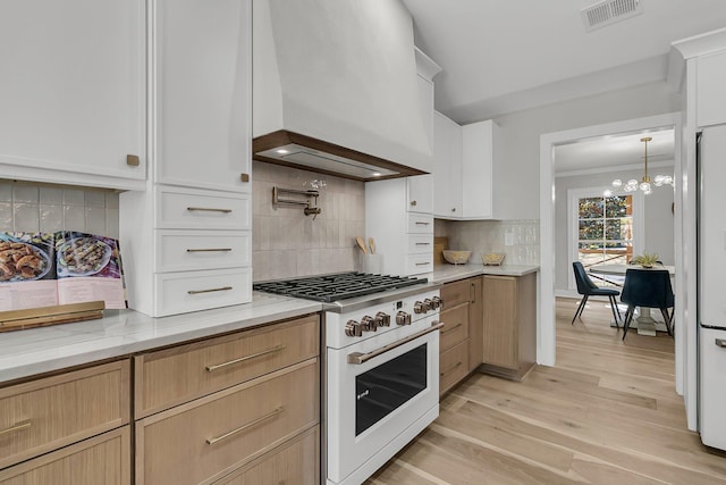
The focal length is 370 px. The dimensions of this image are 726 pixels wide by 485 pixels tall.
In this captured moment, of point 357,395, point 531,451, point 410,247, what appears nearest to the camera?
point 357,395

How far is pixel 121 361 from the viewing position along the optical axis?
0.99 meters

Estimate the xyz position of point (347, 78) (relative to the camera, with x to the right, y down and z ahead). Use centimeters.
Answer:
(-8, -81, 184)

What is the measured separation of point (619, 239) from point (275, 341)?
7617 millimetres

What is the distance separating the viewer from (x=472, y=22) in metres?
2.64

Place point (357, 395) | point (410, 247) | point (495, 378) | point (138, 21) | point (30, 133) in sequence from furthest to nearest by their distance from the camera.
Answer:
point (495, 378), point (410, 247), point (357, 395), point (138, 21), point (30, 133)

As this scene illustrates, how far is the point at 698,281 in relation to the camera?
2.11 meters

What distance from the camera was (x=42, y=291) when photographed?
4.05ft

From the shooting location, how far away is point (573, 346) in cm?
394

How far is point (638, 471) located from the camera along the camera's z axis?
1.88 metres

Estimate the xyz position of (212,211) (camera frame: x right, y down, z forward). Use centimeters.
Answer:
(-60, -12, 149)

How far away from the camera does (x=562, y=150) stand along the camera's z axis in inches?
216

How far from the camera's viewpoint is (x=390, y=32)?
2252 mm

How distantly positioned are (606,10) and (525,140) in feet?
4.04

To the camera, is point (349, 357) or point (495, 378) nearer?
point (349, 357)

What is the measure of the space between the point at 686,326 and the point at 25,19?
343 centimetres

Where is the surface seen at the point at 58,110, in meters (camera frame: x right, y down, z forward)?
(-0.93, -0.40, 1.13)

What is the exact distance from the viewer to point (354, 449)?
5.32ft

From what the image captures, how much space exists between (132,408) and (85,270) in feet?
1.91

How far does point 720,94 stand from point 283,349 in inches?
107

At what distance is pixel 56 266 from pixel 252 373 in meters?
0.78

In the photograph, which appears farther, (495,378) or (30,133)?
(495,378)

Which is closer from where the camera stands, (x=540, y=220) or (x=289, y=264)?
(x=289, y=264)
